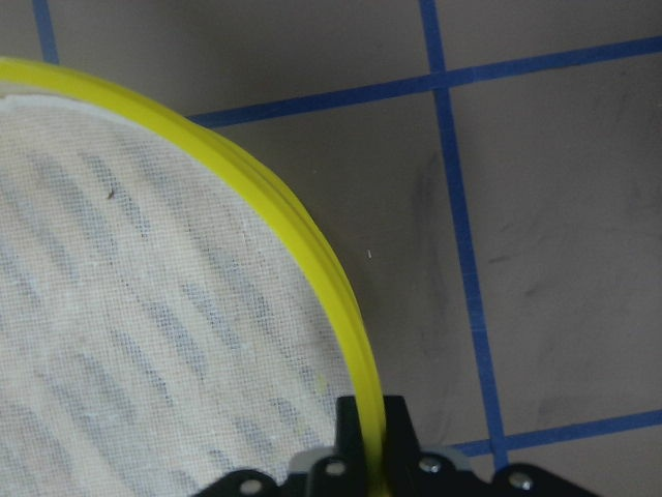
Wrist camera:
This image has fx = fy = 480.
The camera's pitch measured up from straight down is 3 deg.
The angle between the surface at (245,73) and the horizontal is 0 deg.
